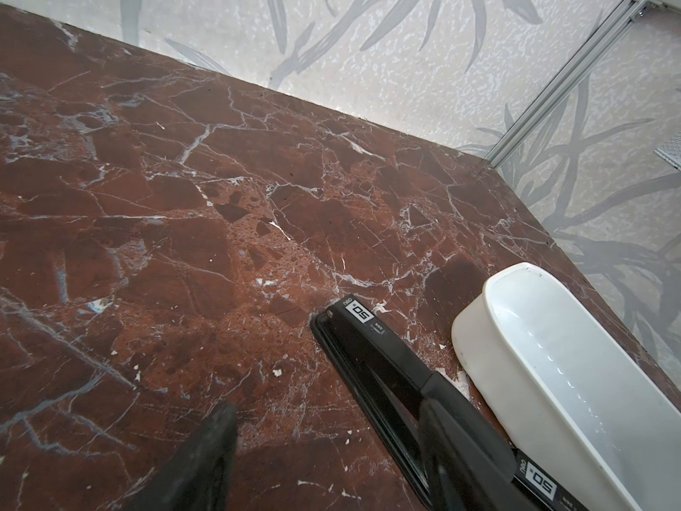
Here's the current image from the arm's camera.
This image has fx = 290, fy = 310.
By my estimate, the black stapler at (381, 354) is 20.0 cm from the camera.
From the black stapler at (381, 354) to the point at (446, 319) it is 14.8 cm.
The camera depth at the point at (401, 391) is 19.8 cm.
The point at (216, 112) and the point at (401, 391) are 36.1 cm apart.
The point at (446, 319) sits 31.9 cm from the camera.
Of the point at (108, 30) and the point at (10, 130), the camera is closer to the point at (10, 130).
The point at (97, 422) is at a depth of 14.8 cm.
